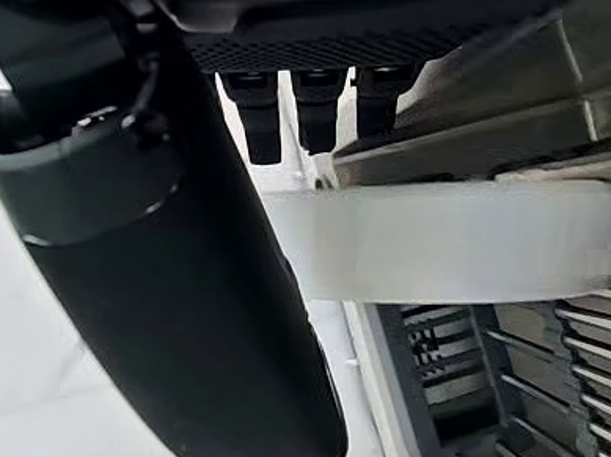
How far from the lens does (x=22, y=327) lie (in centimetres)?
47.7

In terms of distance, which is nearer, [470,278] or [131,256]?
[131,256]

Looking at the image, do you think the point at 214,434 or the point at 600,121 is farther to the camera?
the point at 600,121

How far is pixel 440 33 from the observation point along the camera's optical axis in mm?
67

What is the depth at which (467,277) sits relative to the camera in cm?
11.8

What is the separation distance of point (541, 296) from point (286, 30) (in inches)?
3.76

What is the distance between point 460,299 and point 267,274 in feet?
0.23

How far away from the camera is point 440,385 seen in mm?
327

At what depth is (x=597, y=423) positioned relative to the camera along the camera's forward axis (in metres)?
0.23

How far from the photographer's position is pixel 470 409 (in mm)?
332

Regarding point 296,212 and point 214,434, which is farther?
point 296,212

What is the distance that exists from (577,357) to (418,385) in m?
0.12

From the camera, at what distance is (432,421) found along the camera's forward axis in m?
0.33

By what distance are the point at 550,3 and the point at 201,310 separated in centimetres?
6.0

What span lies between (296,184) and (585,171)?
1.230 ft

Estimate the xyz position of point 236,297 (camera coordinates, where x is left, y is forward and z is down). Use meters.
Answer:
(0.010, 0.064, 0.009)

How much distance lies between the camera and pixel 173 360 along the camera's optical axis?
6.6 centimetres

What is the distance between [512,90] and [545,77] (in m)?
0.01

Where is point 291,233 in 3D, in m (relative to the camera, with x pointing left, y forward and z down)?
(0.004, 0.121, 0.001)

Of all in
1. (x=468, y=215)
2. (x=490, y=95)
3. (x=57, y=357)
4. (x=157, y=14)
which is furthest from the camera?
(x=57, y=357)

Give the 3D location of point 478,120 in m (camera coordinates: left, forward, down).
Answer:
(-0.061, 0.174, -0.039)

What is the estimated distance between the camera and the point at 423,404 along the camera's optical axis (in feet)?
1.07

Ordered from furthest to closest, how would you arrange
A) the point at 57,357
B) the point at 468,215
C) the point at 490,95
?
the point at 57,357 → the point at 490,95 → the point at 468,215
